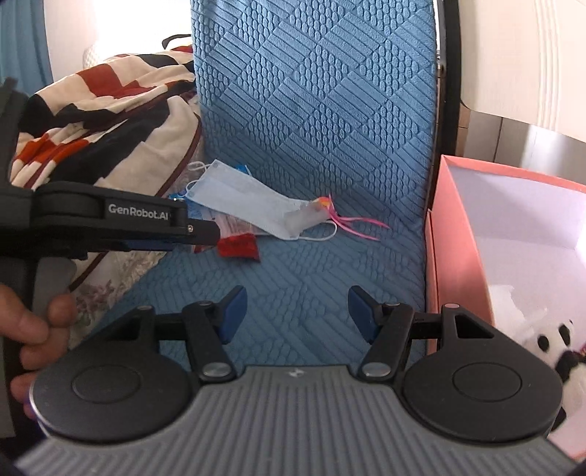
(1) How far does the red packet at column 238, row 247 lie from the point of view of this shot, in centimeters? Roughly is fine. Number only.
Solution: 36
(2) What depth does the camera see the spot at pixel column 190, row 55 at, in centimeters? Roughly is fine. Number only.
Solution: 67
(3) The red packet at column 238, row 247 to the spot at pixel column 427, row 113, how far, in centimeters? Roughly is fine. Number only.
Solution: 30
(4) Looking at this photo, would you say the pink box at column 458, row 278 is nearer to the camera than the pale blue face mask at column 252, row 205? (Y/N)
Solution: Y
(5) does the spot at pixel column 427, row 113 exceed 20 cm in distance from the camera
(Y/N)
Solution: Y
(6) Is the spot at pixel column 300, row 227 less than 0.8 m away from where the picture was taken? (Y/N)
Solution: Y
